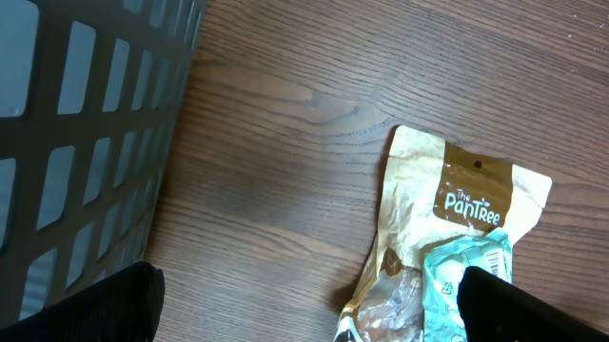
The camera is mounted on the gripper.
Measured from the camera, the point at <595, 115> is 26.5 centimeters away.
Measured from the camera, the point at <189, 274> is 28.1 centimeters away.
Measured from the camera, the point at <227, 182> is 26.5 centimeters away.
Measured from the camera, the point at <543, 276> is 29.4 centimeters away.
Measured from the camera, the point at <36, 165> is 8.6 centimeters away.
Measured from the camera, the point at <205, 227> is 27.2 centimeters away.
